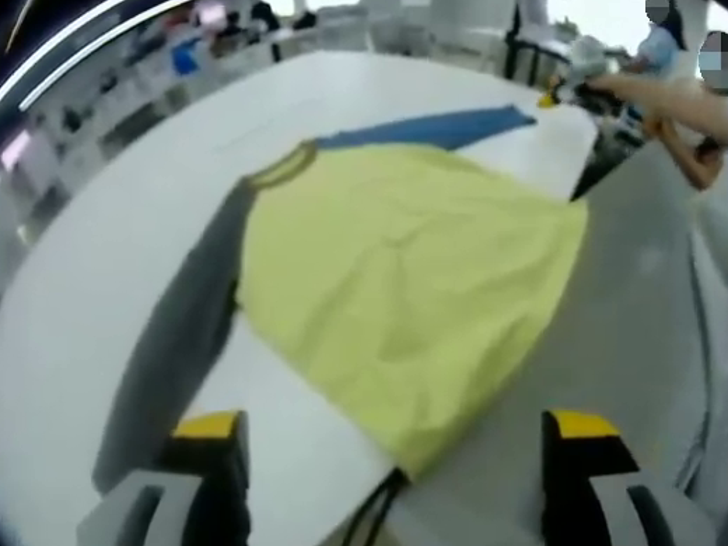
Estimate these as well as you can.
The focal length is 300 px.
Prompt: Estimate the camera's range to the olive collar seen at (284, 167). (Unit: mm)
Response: 426

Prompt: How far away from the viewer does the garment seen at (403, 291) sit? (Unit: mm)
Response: 270

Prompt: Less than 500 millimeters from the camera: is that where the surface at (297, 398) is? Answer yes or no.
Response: Yes.

